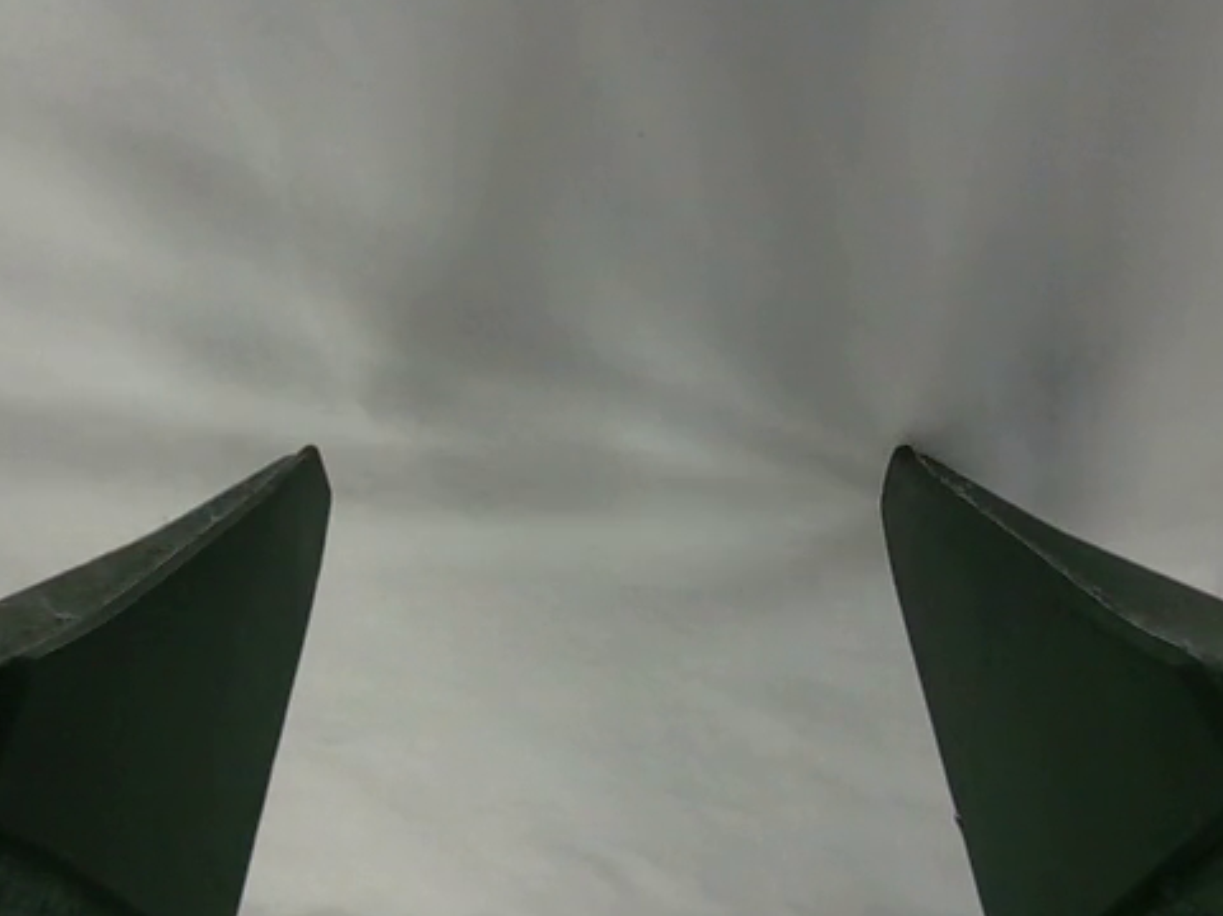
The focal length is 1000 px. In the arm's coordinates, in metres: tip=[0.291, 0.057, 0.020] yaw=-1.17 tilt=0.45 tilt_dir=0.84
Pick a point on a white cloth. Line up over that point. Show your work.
White cloth: pixel (606, 136)
Going straight down, the gripper lands at: (618, 440)
Offset right in the picture ≈ -0.002 m
Offset up in the picture ≈ 0.050 m
Picture right, in the arm's axes = (cos(yaw), sin(yaw)) = (cos(-1.17), sin(-1.17)) = (0.390, -0.921)
Picture up, in the arm's axes = (-sin(yaw), cos(yaw)) = (0.921, 0.390)
Move = offset right · picture right + offset up · picture up = -0.002 · (0.390, -0.921) + 0.050 · (0.921, 0.390) = (0.045, 0.021) m
Goal = tip + move = (0.291, 0.057) + (0.045, 0.021) = (0.336, 0.078) m
Length of the move = √(0.045² + 0.021²) = 0.050 m
Lined up to begin with (within 0.02 m)? 0.050 ≥ 0.02, so no
